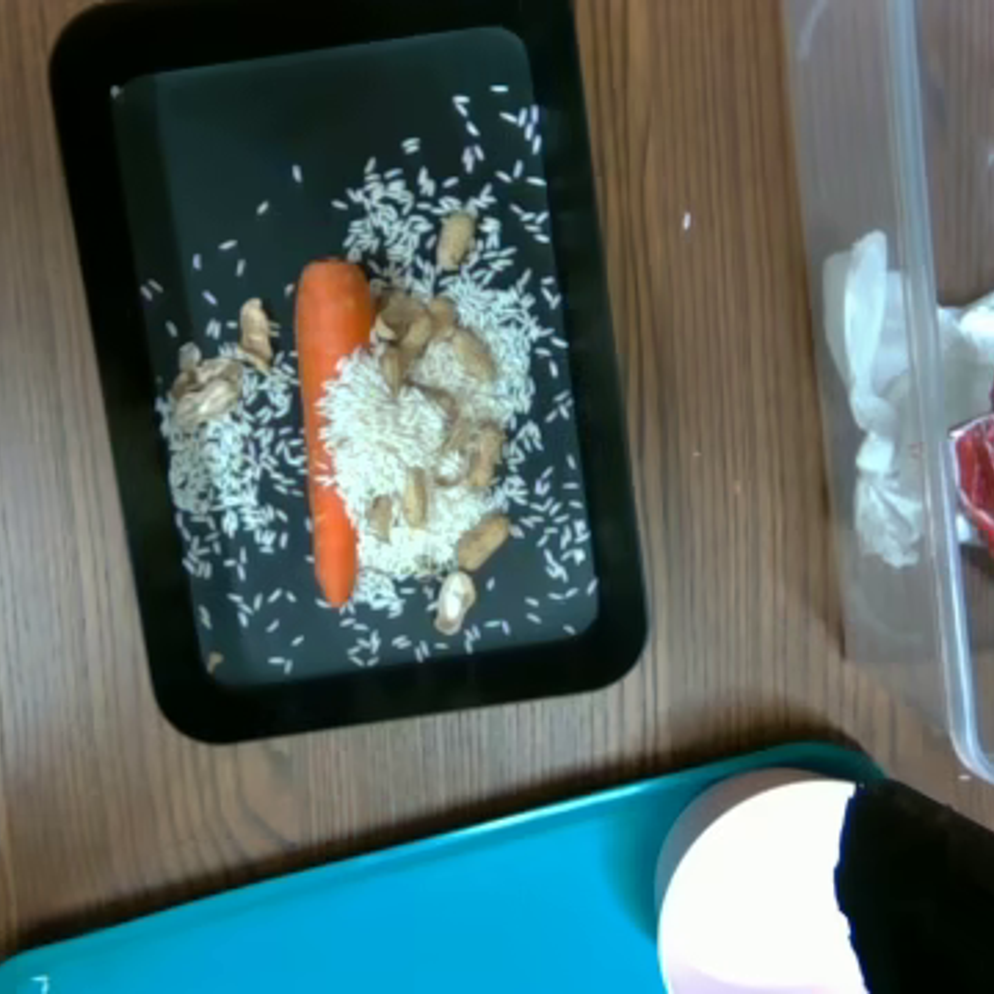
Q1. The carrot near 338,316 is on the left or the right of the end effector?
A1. left

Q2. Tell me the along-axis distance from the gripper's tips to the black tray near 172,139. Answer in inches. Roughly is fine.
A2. 12 in

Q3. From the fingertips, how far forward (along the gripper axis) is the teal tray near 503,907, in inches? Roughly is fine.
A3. 8 in

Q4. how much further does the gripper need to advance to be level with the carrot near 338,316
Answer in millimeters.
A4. 255 mm

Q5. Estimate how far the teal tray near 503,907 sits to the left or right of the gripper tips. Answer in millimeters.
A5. 37 mm right

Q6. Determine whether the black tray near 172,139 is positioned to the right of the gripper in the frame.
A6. no

